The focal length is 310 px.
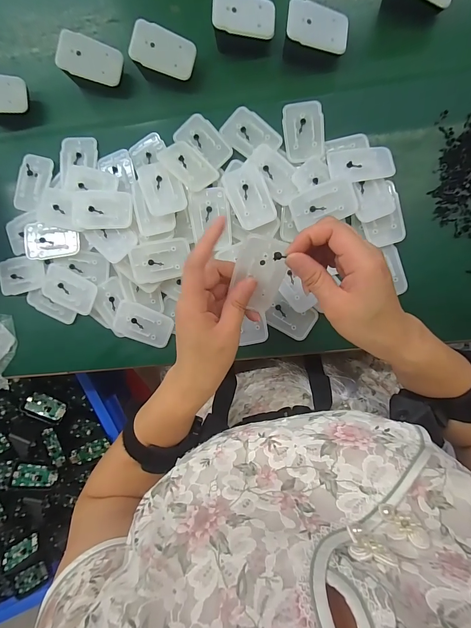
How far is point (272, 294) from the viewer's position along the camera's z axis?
0.286 m

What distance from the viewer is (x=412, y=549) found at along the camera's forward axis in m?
0.174

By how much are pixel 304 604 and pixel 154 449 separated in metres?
0.188

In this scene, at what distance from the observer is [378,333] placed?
0.237m

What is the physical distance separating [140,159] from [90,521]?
0.392m

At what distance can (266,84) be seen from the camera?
374 mm

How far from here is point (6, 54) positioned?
38.5 centimetres

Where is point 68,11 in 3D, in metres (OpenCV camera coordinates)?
(-0.204, -0.370, 0.377)

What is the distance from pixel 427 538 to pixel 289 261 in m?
0.195

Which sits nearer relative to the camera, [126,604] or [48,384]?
[126,604]

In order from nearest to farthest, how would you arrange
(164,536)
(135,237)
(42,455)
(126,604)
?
1. (126,604)
2. (164,536)
3. (135,237)
4. (42,455)

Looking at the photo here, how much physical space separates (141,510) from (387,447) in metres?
0.178

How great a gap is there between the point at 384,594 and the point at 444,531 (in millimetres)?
66

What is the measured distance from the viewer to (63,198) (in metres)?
0.362

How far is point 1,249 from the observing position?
38.7 centimetres

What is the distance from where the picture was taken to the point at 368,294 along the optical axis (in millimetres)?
226

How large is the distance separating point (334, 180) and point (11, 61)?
1.395ft

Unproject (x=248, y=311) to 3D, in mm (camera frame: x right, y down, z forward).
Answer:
(13, -2, 294)

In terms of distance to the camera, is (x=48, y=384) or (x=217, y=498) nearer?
(x=217, y=498)

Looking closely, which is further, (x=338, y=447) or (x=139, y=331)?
(x=139, y=331)

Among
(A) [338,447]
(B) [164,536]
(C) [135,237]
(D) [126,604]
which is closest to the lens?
(D) [126,604]

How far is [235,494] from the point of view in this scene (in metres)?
0.214

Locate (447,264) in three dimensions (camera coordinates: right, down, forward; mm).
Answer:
(248, -57, 359)
